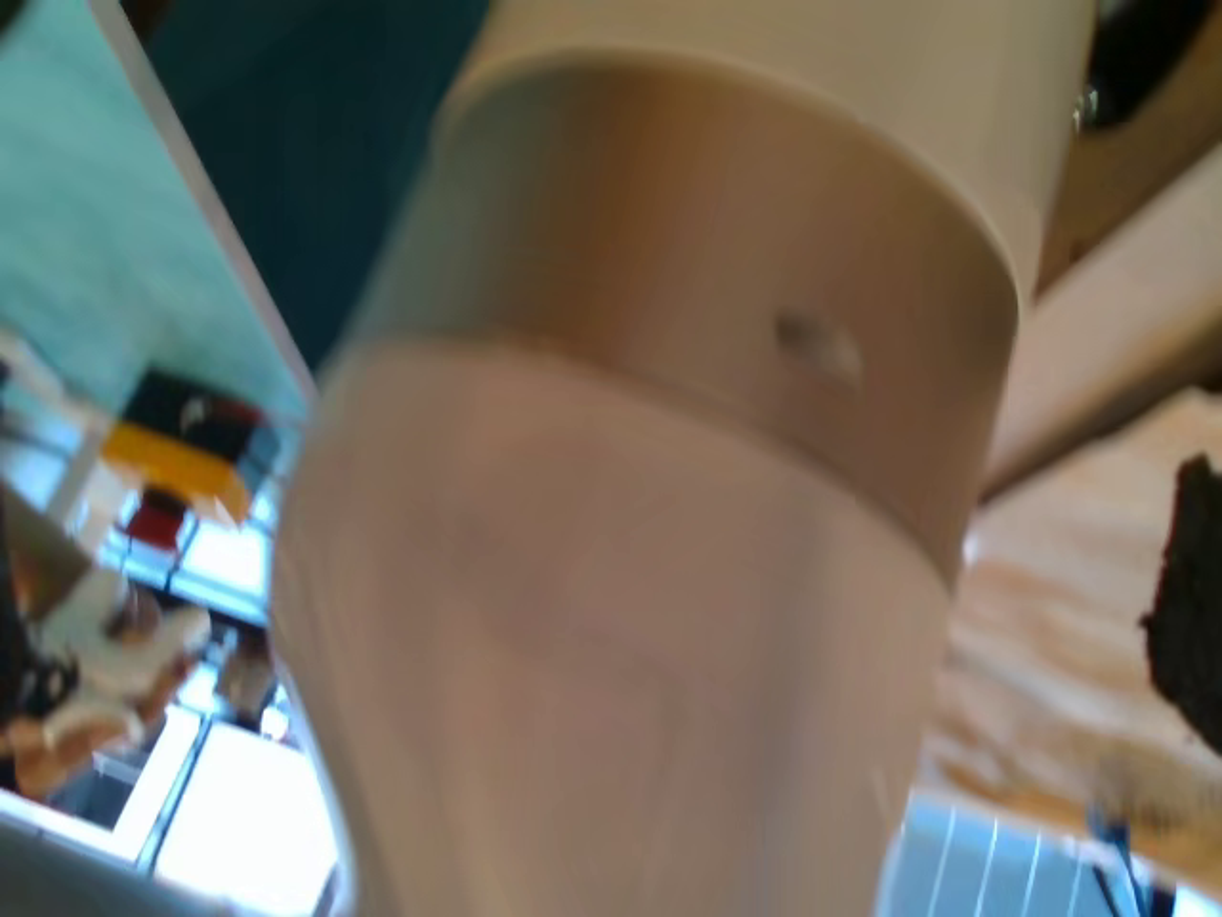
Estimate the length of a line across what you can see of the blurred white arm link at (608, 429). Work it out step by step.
Physical size ~ 7.8 cm
Edge pixels: (335, 362), (968, 519)
Apparent size = sqrt((968 - 335)**2 + (519 - 362)**2) = 652 px
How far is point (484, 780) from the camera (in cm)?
10.8
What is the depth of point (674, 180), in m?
0.130
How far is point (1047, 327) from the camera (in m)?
0.281
